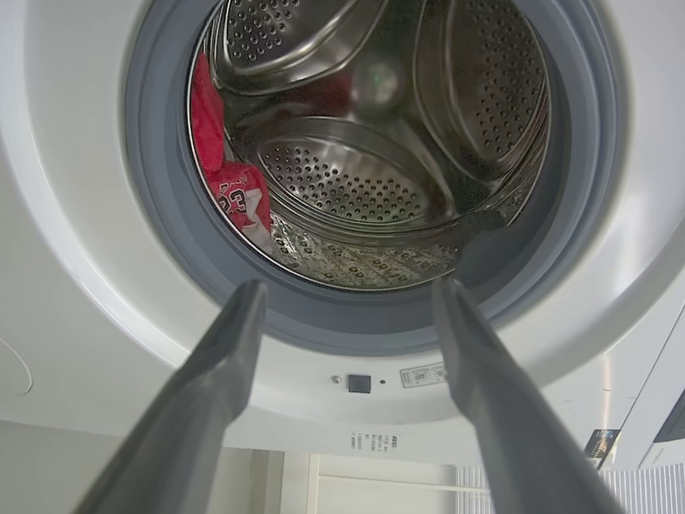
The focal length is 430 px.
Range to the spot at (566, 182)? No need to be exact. Looks like 12 in.
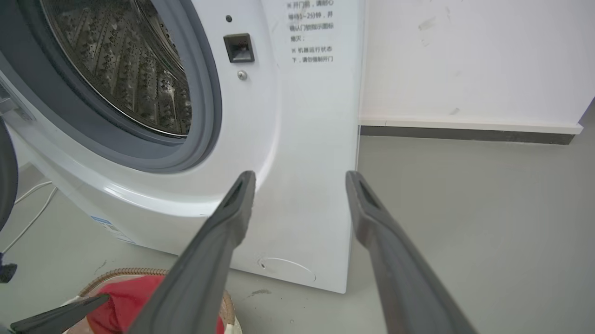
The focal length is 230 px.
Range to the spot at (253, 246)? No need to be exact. Looks like 16 in.
